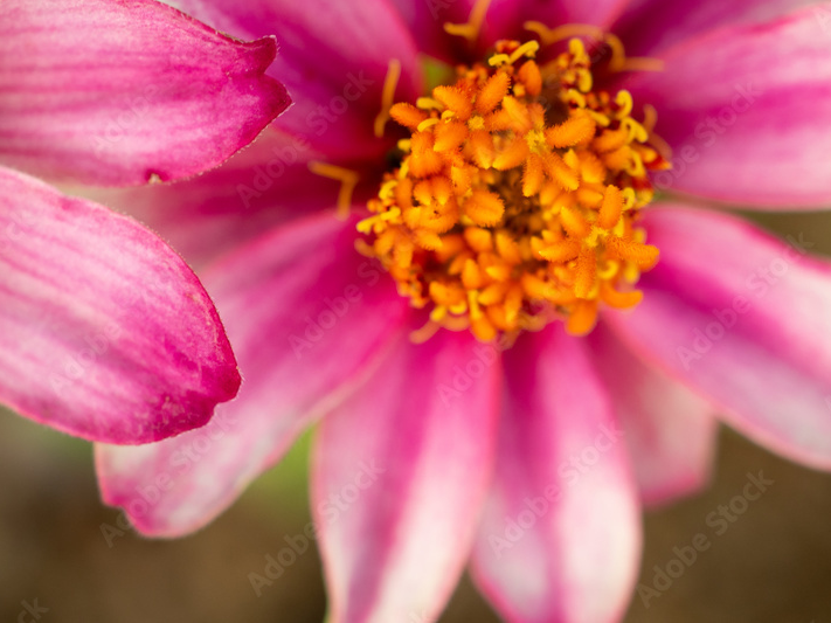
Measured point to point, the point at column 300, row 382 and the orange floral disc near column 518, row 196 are 1.8 centimetres apart.
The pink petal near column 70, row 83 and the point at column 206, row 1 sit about 1.0 centimetres from each other.
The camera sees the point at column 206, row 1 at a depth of 9.5 centimetres.
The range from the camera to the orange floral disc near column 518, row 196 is 10.3 centimetres.
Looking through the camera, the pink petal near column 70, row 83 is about 9.1 centimetres away.
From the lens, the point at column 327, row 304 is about 10.3 centimetres away.
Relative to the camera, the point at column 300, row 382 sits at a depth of 10.1 centimetres.
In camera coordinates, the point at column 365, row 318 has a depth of 10.3 centimetres.
